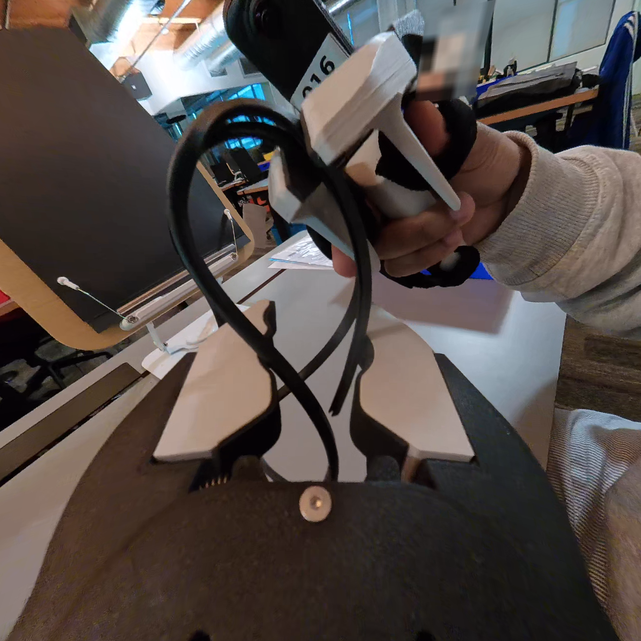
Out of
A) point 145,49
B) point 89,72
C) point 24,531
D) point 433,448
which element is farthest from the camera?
point 145,49

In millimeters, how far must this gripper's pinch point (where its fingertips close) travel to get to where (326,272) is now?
519

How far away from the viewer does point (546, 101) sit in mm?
1185

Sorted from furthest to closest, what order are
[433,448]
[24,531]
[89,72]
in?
[89,72] > [24,531] > [433,448]

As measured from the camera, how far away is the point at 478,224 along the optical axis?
181 millimetres

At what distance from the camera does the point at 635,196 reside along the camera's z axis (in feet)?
0.595

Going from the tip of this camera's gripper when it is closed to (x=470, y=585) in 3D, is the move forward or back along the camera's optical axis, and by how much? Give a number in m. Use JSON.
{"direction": "back", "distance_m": 0.104}

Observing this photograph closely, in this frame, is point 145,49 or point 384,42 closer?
point 384,42

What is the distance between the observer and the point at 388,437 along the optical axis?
66mm

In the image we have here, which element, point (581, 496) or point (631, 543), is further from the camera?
point (581, 496)

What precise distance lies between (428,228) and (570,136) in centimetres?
201.7

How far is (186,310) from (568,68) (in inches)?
76.20

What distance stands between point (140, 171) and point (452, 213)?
1.649 feet

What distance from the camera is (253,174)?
10.777ft

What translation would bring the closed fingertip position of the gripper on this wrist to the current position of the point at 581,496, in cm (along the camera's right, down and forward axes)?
(25.6, 18.1, 11.8)

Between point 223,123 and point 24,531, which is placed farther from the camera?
point 24,531

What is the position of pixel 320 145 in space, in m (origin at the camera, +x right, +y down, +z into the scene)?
(0.000, -0.040, 0.061)

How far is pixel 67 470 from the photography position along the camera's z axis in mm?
377

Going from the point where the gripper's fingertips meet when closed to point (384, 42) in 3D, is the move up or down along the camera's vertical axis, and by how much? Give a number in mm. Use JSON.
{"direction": "up", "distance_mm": 68}

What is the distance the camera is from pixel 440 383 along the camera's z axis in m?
0.080

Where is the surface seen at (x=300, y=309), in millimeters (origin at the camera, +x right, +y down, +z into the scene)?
(-40, -23, 549)

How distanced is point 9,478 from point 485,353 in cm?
70.8

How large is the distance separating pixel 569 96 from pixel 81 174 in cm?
174.8

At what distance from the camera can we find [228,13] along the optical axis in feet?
0.469

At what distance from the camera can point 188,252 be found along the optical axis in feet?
0.238

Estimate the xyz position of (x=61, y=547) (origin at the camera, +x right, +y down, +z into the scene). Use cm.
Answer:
(-4.6, 4.0, 4.8)

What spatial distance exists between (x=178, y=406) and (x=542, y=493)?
0.087 meters
